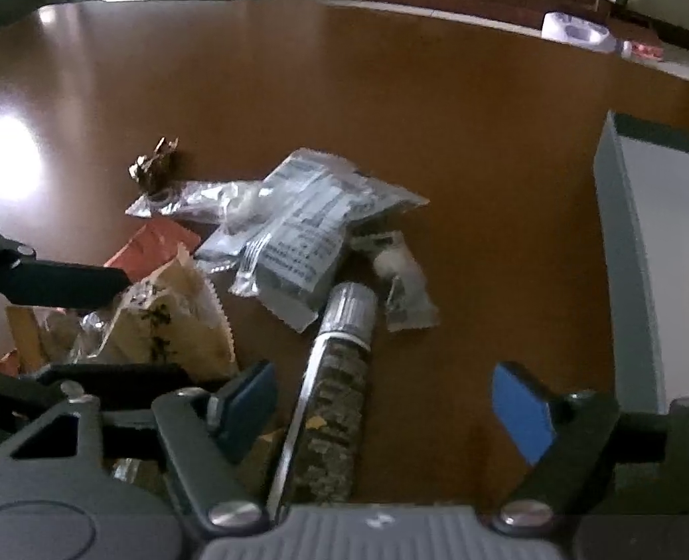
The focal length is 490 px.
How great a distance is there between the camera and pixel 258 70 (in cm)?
37.0

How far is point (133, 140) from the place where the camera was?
31.5cm

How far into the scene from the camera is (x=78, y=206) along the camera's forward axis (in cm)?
27.4

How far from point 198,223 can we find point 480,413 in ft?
0.564

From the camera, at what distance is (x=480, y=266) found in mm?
231

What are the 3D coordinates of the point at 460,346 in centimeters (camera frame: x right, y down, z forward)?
(4.8, 2.8, 20.3)

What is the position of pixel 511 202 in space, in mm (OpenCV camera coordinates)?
(91, -42, 259)

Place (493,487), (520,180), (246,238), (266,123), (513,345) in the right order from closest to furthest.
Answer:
(493,487)
(513,345)
(246,238)
(520,180)
(266,123)

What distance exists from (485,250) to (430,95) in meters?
0.152

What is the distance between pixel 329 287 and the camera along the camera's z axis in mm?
218

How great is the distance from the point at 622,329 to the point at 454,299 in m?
0.076

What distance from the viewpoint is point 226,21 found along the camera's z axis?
450mm

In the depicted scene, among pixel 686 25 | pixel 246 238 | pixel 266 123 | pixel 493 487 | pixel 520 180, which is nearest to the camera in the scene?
pixel 493 487

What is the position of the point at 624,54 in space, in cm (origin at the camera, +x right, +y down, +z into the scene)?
(101.8, -81.3, 147.0)

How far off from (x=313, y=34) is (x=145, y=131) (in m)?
0.187

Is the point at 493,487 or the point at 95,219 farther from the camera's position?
the point at 95,219

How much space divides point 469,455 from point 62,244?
0.239 metres

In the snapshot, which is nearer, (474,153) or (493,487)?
(493,487)

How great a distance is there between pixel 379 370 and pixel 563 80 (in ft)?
0.992

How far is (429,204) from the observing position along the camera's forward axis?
0.852ft

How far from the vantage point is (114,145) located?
1.028 feet

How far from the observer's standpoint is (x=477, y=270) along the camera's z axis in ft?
0.753

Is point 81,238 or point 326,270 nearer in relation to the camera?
point 326,270
